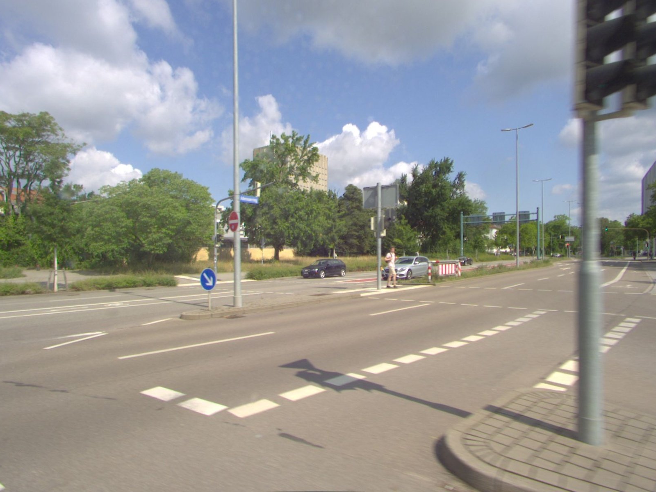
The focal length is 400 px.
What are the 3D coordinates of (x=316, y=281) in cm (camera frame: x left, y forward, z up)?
(76, 2594, -220)

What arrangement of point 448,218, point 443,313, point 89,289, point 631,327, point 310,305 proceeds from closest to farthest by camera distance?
point 631,327 < point 443,313 < point 310,305 < point 89,289 < point 448,218

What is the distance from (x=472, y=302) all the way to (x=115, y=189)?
2697 centimetres

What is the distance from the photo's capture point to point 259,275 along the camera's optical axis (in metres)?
28.9

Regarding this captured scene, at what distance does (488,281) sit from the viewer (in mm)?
22154

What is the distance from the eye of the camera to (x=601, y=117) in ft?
9.81

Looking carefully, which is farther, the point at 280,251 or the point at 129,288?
the point at 280,251

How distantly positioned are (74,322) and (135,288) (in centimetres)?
1310

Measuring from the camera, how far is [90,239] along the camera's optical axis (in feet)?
97.7

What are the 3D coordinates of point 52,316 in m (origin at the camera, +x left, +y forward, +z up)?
(7.74, 10.99, -1.91)

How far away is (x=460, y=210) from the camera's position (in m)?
74.0

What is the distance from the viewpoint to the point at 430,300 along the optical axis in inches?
528

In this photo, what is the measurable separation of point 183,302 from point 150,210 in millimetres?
16296

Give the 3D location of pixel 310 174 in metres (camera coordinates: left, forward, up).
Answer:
(2.04, 45.95, 7.86)

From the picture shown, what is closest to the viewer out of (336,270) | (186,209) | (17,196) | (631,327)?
(631,327)

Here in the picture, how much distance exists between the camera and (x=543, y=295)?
573 inches

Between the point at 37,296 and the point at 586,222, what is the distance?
70.5ft

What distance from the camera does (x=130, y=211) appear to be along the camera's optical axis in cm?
2925

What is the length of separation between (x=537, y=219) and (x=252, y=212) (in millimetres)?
41444

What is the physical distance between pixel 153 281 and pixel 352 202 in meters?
39.9

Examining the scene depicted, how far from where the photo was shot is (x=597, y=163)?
2988 mm

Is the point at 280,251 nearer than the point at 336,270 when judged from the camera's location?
No

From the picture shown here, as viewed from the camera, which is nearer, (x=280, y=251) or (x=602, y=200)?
(x=602, y=200)
